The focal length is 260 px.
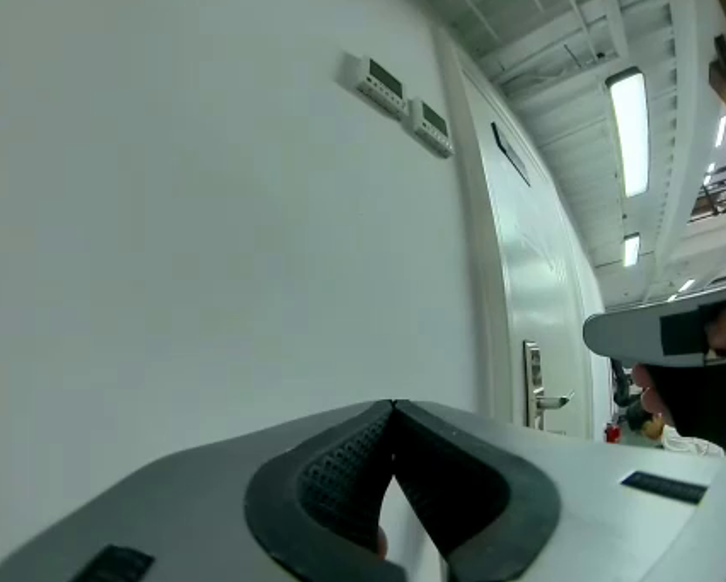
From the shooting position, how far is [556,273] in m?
0.840

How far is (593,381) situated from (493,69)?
5.768 feet

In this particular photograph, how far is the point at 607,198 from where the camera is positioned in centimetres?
197.9

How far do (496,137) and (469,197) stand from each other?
48.5 cm

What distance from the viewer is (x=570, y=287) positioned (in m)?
1.003

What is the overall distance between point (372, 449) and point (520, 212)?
2.558 feet

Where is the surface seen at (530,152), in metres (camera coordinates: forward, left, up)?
(1.039, -0.840, 0.703)

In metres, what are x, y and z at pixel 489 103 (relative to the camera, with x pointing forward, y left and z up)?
(0.786, -0.481, 0.735)

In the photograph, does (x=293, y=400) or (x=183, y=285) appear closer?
(x=183, y=285)

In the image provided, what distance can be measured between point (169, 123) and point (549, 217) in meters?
1.339

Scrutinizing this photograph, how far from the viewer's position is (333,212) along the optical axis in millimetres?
227

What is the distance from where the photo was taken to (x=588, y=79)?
78.2cm

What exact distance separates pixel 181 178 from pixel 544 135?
7.696 ft

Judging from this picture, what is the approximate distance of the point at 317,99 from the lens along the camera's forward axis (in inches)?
9.42

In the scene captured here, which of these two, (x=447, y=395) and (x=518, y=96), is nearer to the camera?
(x=447, y=395)

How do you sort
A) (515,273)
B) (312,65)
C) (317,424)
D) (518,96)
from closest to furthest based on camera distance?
(317,424) → (312,65) → (515,273) → (518,96)

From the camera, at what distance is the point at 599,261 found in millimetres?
3208

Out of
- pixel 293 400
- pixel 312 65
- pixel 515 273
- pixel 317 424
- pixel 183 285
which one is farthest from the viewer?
pixel 515 273

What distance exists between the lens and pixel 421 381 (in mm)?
256

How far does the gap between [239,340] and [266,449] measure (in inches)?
4.08

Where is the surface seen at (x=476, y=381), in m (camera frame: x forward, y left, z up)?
(0.321, -0.152, -0.125)

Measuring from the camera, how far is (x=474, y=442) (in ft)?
0.229
